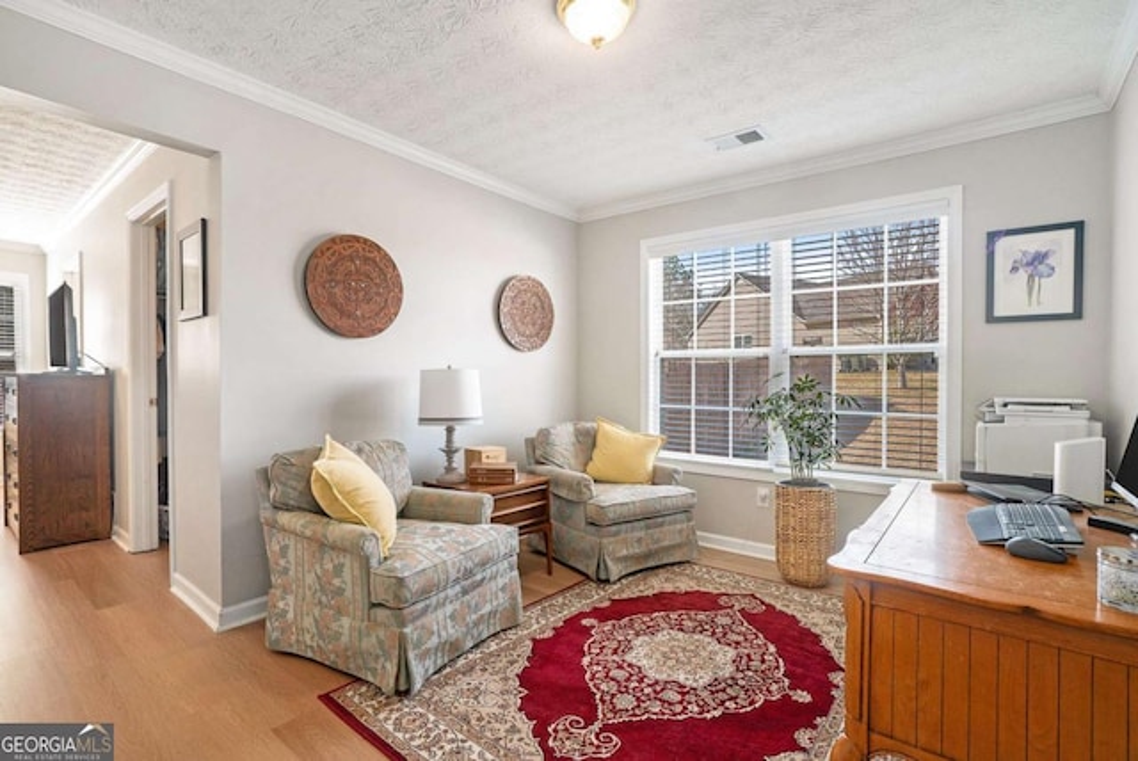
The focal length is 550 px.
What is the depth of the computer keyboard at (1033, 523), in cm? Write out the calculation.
Opposite edges: (998, 519), (1075, 526)
True span: about 22.5 cm
Apparent span = sqrt((1075 - 998)^2 + (526 - 519)^2) = 77 px
Distance = focal length * true span / apparent span = 550 * 22.5 / 77 = 160.7 cm
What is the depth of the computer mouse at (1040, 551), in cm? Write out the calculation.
Opposite edges: (1004, 544), (1068, 557)
True span: about 16.3 cm
Apparent span = sqrt((1068 - 1004)^2 + (557 - 544)^2) = 65 px
Distance = focal length * true span / apparent span = 550 * 16.3 / 65 = 137.9 cm
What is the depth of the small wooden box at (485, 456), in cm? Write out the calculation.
Opposite edges: (464, 457), (506, 454)
True span: about 25.2 cm
Apparent span = sqrt((506 - 464)^2 + (457 - 454)^2) = 42 px
Distance = focal length * true span / apparent span = 550 * 25.2 / 42 = 330.0 cm
